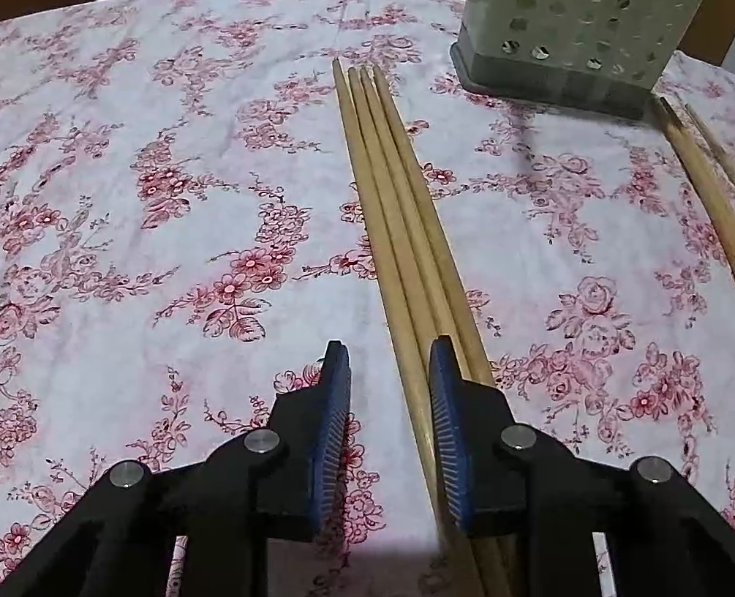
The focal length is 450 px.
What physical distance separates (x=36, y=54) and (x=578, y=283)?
1.206 feet

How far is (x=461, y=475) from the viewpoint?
0.07 meters

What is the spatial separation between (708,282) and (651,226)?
40mm

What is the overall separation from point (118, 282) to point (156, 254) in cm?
1.8

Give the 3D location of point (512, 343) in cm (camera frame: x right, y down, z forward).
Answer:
(4.9, 1.6, 14.7)

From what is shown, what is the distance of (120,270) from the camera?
0.480ft

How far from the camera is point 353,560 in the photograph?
10.8 centimetres

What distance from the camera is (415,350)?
0.14 m

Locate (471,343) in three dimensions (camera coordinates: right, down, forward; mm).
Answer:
(33, 15, 142)

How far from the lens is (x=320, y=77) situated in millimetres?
220

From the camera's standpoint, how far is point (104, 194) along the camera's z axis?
164 millimetres

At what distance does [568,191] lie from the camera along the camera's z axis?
190mm

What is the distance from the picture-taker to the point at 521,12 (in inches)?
7.27

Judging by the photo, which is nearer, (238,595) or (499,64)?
(238,595)

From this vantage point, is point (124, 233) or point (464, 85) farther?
point (464, 85)

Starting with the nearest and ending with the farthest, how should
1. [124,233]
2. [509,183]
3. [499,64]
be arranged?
[124,233] < [509,183] < [499,64]

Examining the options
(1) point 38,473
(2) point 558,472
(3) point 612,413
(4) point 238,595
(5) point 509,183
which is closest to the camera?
(4) point 238,595

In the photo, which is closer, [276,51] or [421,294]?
[421,294]

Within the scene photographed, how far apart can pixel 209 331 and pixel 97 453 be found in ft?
0.18

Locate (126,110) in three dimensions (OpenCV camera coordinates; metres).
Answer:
(-0.126, -0.092, 0.194)

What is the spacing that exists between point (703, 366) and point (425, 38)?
251 millimetres

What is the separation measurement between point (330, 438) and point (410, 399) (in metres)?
0.05

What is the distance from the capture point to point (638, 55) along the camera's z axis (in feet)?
0.66
